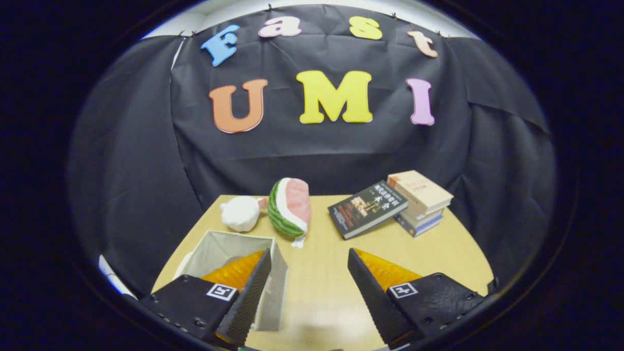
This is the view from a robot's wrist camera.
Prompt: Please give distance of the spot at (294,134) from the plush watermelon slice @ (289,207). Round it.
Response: It comes to 42 cm.

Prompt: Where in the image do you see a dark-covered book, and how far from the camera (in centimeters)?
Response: (366,209), 54 cm

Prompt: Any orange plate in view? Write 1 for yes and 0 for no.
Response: 0

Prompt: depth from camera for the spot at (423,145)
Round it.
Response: Roughly 76 cm from the viewpoint.

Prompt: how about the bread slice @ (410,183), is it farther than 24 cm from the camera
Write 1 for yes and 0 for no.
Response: This image doesn't seem to have a bread slice in it.

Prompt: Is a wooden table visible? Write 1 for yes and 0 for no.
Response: 1

